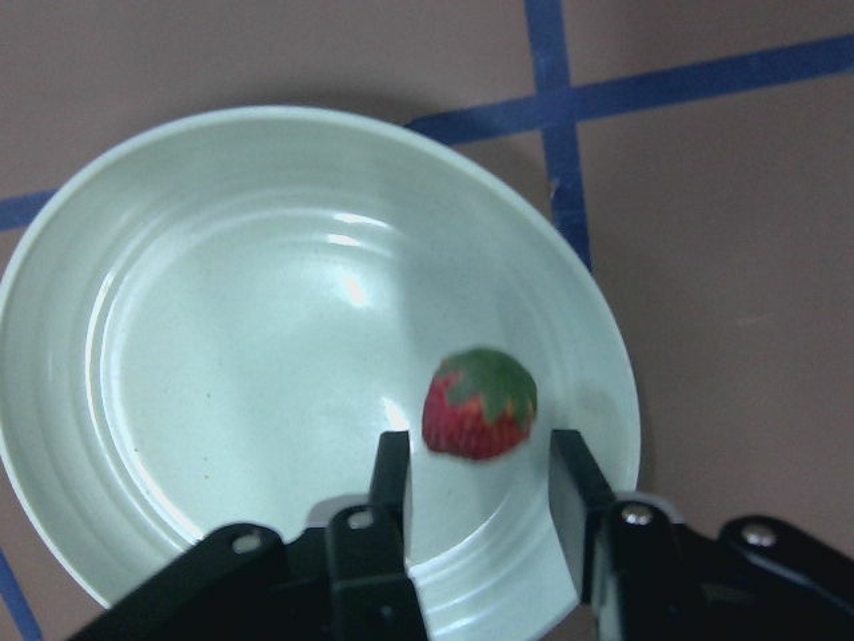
**Question:** teleop check: sideways distance from claw to the plate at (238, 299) (cm)?
**Answer:** left 7.7

**Question:** Do the fingers need to come up or go down in the wrist cam's view to aim at the plate?
**Answer:** up

**Question:** Report the distance the plate lies ahead of the fingertips along the gripper's heading. (in cm)
**Answer:** 4.9

**Question:** The strawberry within 4 centimeters of the fingers' ends?
**Answer:** Yes.

